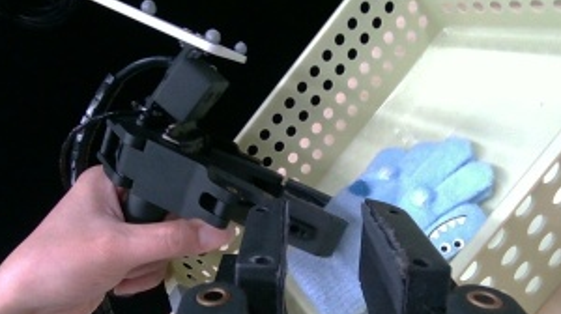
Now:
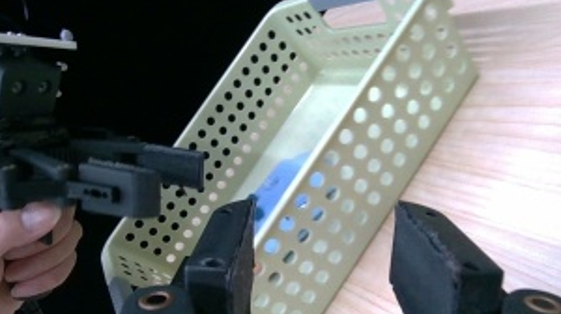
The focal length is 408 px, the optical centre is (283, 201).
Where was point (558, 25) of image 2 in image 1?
out of view
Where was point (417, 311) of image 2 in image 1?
on the gripper
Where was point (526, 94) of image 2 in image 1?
out of view
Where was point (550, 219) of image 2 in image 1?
out of view
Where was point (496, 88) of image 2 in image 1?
out of view
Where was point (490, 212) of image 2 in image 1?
out of view
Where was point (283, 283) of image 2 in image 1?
out of view
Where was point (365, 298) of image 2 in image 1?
out of view
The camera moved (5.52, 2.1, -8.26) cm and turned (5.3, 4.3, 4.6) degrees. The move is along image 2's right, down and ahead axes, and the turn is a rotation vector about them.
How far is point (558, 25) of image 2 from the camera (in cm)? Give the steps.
Same point in image 1: out of view, so can't triangulate
Depth by eye: about 25.7 cm
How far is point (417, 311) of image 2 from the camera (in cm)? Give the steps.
Same point in image 1: it moves with the camera, so can't triangulate
Depth by eye: about 8.7 cm
